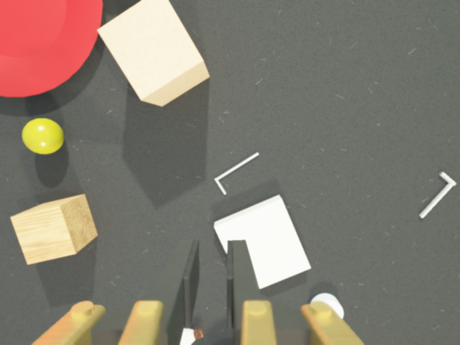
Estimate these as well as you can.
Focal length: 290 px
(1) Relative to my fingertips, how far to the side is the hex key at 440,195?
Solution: right by 29 cm
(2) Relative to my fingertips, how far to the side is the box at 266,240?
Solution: right by 5 cm
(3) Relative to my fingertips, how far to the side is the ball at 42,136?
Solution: left by 21 cm
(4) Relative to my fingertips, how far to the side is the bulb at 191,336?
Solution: left by 4 cm
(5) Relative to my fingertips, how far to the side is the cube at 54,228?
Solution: left by 19 cm
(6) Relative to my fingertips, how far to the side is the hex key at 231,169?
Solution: right by 1 cm
